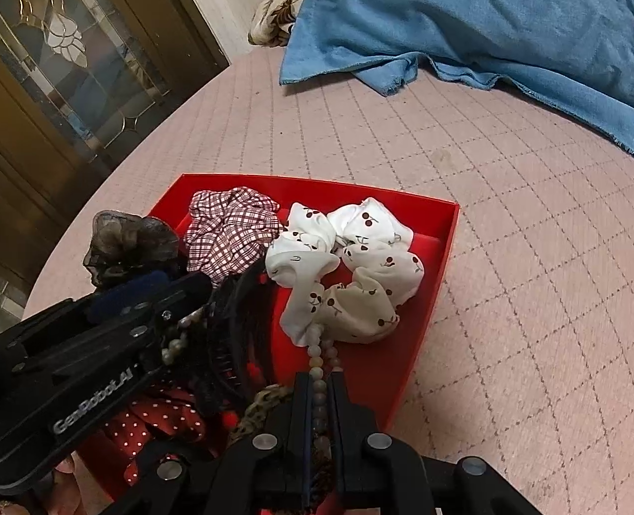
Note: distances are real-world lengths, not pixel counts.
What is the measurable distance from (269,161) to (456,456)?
28.6 centimetres

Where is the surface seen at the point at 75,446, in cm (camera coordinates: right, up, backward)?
(-7.2, -5.2, -5.6)

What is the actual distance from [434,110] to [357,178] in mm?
136

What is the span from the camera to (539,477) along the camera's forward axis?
91 millimetres

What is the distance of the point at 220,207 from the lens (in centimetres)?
21.3

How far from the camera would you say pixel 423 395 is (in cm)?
13.7

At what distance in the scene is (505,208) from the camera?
0.189m

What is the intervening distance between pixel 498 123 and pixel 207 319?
309 millimetres

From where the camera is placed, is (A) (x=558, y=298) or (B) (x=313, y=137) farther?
(B) (x=313, y=137)

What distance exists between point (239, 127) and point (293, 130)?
9.4cm

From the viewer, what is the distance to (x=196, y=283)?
150mm

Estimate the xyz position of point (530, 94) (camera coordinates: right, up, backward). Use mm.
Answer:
(242, 200, -255)

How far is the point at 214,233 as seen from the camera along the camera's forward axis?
0.202 metres

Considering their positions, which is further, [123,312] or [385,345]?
[385,345]

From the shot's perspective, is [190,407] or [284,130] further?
[284,130]

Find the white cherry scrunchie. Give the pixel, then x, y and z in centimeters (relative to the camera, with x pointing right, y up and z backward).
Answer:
[348, 266], at (1.7, -0.5, -16.2)

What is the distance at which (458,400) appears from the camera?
13.0 centimetres

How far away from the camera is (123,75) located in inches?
26.39
